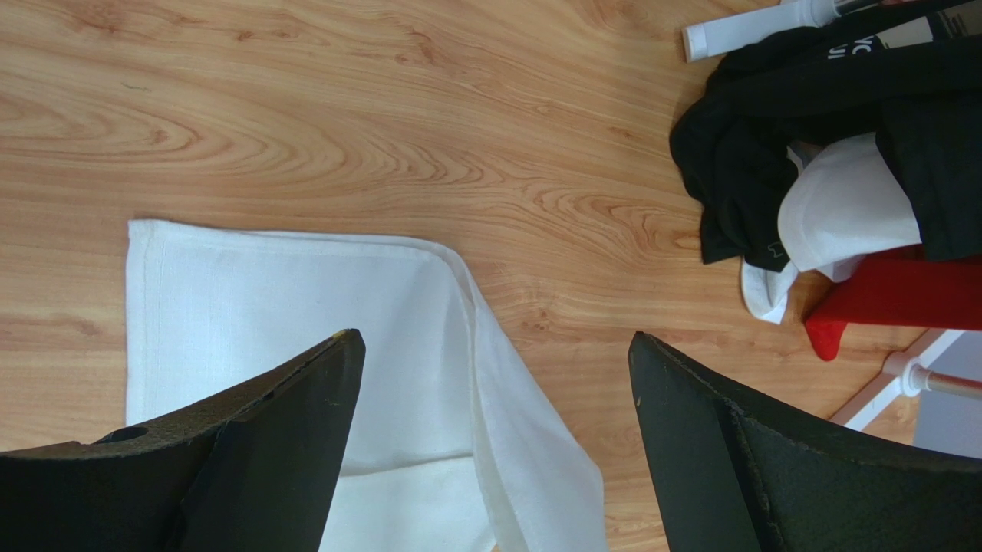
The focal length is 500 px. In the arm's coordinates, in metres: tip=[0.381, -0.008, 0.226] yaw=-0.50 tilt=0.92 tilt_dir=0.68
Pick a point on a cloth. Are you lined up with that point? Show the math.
Cloth: pixel (462, 474)
Going straight down, the gripper lands at: (355, 291)
Error right in the image ≈ 0.084 m
Error up in the image ≈ -0.148 m
Image right, in the arm's axes = (cos(yaw), sin(yaw)) = (cos(-0.50), sin(-0.50)) = (0.878, -0.479)
Image up, in the arm's axes = (-sin(yaw), cos(yaw)) = (0.479, 0.878)
Move = error right × image right + error up × image up = 0.084 × (0.878, -0.479) + (-0.148) × (0.479, 0.878) = (0.003, -0.170) m
Target = tip + move = (0.381, -0.008) + (0.003, -0.170) = (0.384, -0.178) m
Length of the move = √(0.003² + (-0.170)²) = 0.170 m
Lined up (within 0.02 m)? 0.170 ≥ 0.02, so no
